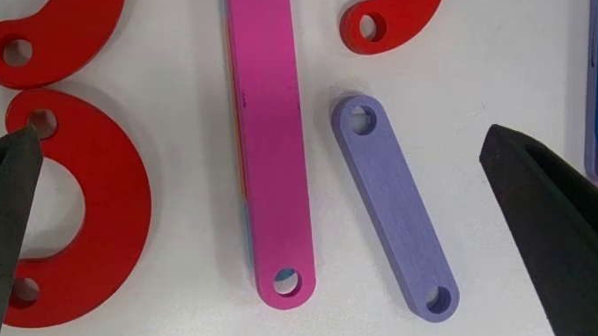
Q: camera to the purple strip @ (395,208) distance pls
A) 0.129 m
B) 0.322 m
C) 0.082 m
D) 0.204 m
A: D
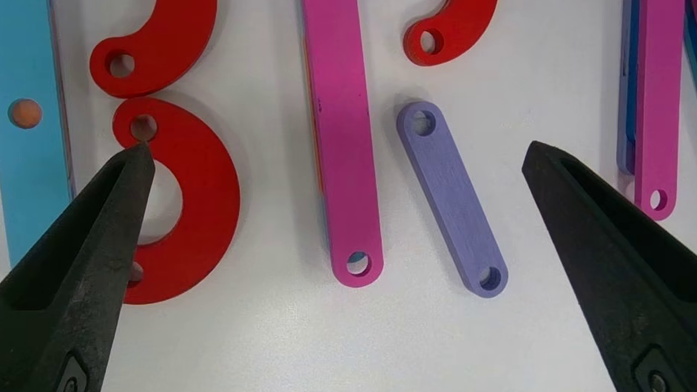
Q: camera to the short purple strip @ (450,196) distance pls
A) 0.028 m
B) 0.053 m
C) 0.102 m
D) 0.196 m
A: D
